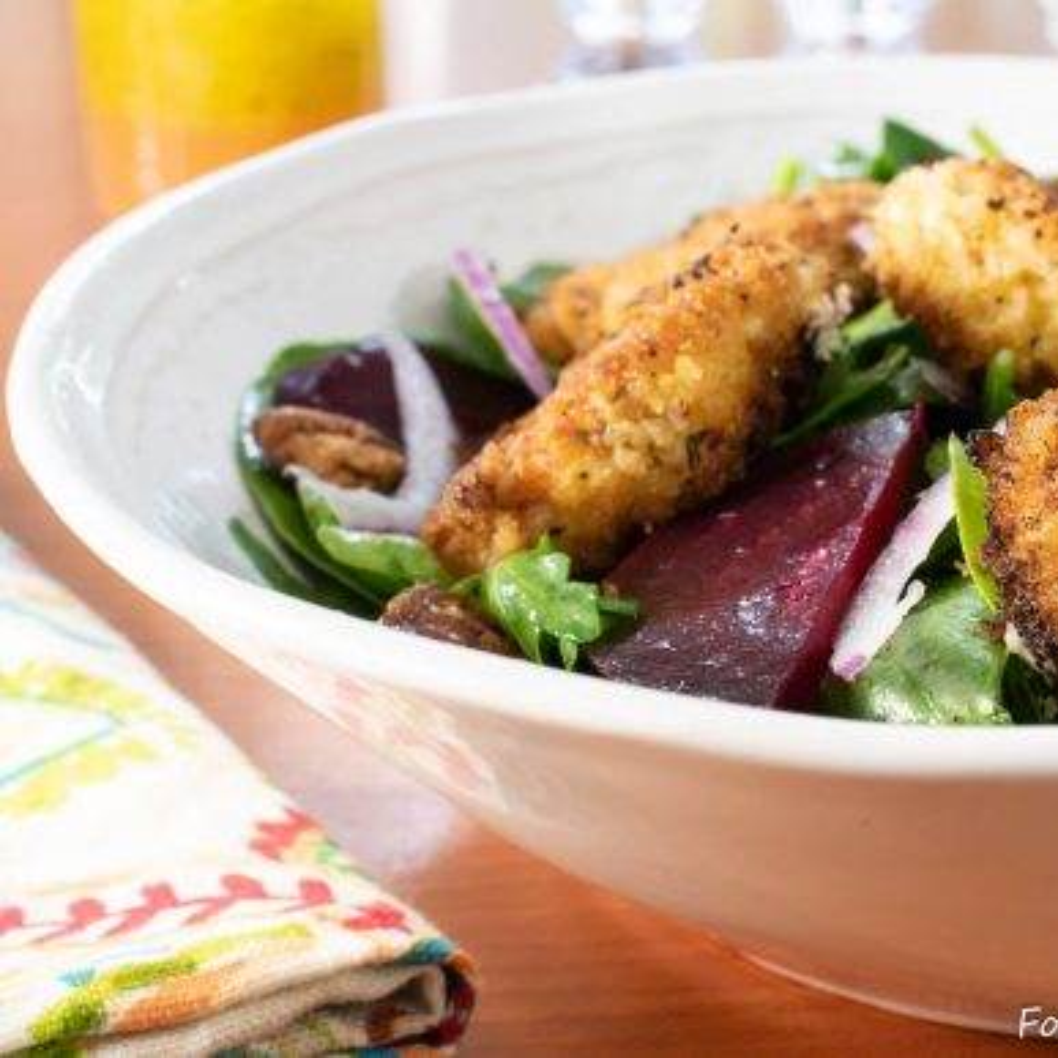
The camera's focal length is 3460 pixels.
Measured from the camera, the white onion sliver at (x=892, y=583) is 0.418 meters away.
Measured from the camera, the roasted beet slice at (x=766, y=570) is 0.425 meters away.
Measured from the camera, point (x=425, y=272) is 0.544 meters away.
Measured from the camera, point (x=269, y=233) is 0.516 meters away.
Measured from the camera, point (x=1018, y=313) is 0.450 meters away.
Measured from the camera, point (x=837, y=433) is 0.448 meters away.
